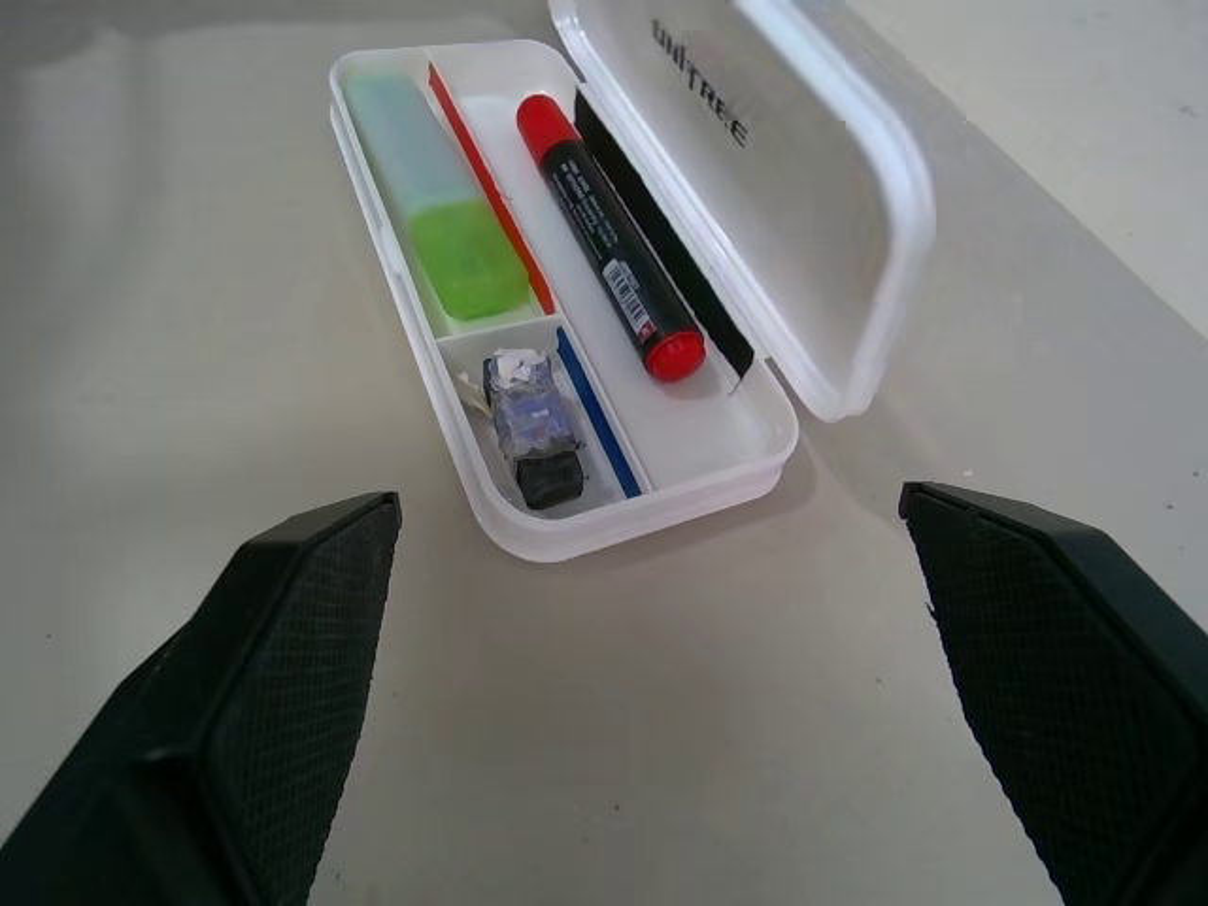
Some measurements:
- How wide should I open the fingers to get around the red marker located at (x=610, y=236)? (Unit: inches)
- 0.7 inches.
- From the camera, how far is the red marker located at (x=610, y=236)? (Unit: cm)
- 22.5 centimeters.
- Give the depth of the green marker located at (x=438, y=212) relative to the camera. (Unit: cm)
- 22.1 centimeters.
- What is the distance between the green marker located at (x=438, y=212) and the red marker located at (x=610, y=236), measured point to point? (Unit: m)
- 0.052 meters.
